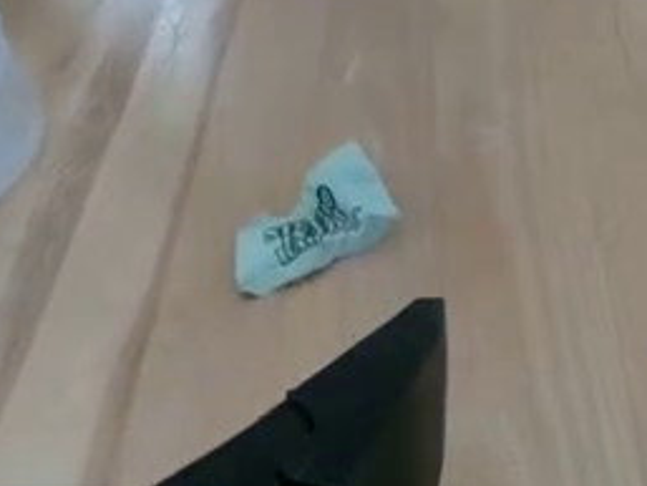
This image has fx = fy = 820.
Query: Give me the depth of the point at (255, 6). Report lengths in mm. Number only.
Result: 373
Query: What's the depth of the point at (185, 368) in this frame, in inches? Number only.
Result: 9.8
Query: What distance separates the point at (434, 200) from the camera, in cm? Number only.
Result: 24.4
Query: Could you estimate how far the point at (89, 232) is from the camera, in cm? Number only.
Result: 31.3
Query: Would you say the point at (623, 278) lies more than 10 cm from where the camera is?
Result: yes
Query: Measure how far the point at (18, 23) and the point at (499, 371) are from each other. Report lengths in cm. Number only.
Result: 37.9
